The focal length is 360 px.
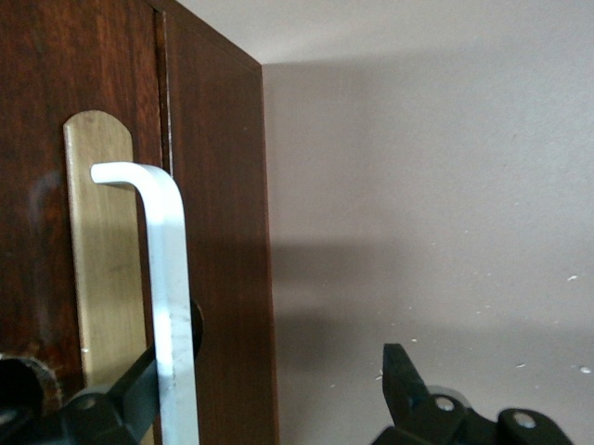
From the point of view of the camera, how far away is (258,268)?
265 mm

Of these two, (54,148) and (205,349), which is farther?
(205,349)

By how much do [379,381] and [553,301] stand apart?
12.5 centimetres

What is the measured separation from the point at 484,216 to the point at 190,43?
202mm

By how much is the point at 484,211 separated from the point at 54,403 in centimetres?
23.7

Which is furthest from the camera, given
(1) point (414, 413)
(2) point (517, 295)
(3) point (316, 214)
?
(3) point (316, 214)

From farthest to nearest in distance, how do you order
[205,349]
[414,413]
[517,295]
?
1. [517,295]
2. [205,349]
3. [414,413]

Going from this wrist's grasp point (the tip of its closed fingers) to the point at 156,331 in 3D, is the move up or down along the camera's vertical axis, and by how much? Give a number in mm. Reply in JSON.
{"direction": "up", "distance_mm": 25}

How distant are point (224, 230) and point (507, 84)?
194 millimetres

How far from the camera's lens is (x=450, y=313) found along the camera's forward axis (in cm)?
23.9

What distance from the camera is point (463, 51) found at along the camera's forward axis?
224 millimetres

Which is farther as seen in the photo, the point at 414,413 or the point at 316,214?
the point at 316,214

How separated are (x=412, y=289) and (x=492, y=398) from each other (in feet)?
0.28

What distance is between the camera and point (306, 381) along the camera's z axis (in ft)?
0.93

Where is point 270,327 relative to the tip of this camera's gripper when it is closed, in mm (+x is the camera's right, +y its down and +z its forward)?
(-13, 17, 117)

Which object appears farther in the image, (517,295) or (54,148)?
(517,295)

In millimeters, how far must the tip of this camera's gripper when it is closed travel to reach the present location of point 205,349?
57

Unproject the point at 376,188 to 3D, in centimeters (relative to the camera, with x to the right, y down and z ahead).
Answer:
(5.3, -2.6, 25.1)

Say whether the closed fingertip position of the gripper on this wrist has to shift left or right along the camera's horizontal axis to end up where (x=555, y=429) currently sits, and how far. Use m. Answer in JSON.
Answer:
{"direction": "right", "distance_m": 0.078}

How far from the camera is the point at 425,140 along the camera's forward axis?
0.24 metres

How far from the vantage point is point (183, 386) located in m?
0.13

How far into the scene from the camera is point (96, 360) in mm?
132

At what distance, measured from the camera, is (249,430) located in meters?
0.24

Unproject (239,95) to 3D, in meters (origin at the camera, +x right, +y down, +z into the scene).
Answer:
(-0.041, -0.089, 0.243)

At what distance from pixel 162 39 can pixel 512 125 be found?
0.666ft

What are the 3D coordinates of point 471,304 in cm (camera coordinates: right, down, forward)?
(11.2, 5.1, 23.3)

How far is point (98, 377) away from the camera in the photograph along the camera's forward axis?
0.435ft
